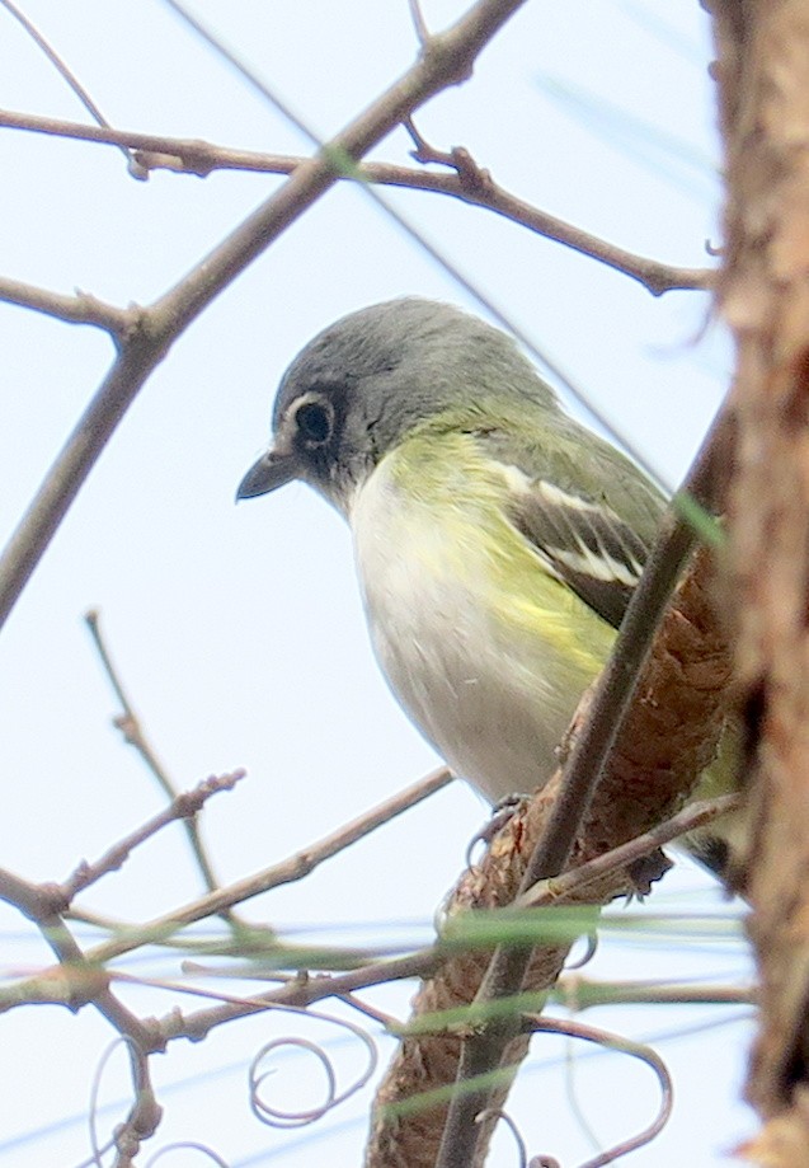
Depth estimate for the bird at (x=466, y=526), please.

around 312mm

